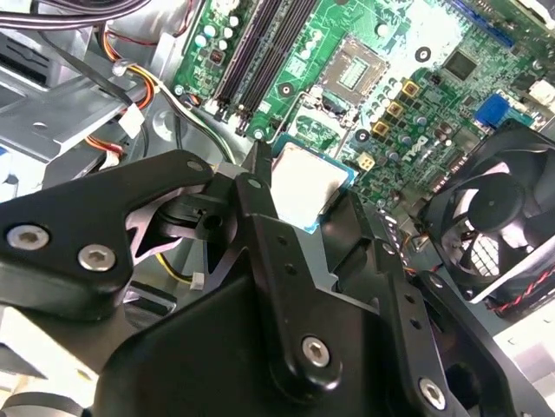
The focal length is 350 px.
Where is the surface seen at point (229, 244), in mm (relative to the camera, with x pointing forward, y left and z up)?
(108, 15, -12)

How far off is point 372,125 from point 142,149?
202 mm

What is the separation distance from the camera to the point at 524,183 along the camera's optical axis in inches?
7.98

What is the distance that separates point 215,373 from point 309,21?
0.817 feet

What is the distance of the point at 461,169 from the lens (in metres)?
0.249

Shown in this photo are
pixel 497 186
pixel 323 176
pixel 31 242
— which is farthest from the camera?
pixel 497 186

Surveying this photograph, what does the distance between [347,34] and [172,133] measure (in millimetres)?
166

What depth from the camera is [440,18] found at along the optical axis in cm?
24.2

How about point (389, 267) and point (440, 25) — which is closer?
point (389, 267)

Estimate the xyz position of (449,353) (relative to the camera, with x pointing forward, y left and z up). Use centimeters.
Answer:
(10.2, -5.2, -4.4)

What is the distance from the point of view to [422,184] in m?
0.313

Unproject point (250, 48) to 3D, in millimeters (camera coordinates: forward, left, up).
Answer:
(250, 19, 115)

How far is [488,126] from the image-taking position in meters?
0.278

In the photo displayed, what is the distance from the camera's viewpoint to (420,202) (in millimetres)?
287

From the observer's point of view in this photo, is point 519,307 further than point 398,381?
Yes

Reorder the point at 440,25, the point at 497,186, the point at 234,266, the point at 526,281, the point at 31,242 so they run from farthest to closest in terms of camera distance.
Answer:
the point at 440,25 > the point at 497,186 > the point at 526,281 > the point at 234,266 > the point at 31,242

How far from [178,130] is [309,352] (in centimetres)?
27.0

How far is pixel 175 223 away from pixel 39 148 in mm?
95

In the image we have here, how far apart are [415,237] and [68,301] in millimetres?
281

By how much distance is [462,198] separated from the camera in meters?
0.246

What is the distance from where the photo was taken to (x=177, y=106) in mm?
271

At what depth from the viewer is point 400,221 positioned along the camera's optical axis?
308 millimetres
